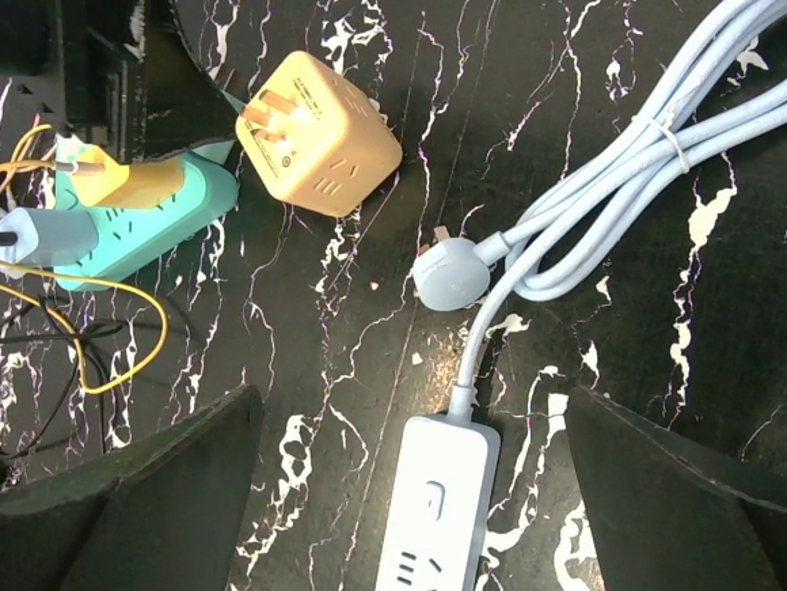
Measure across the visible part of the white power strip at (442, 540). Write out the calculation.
True size ≈ 4.7 cm
Edge pixels: (386, 530), (481, 547)
Apparent size = √((481 − 386)² + (547 − 530)²) = 97 px
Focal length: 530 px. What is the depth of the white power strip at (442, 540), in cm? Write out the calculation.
Depth = focal length × true size ÷ apparent size = 530 × 4.7 ÷ 97 = 25.7 cm
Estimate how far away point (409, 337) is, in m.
0.29
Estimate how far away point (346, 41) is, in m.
0.32
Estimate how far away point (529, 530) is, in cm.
26.1
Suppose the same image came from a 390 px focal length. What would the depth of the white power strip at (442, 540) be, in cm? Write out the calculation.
Depth = focal length × true size ÷ apparent size = 390 × 4.7 ÷ 97 = 18.9 cm
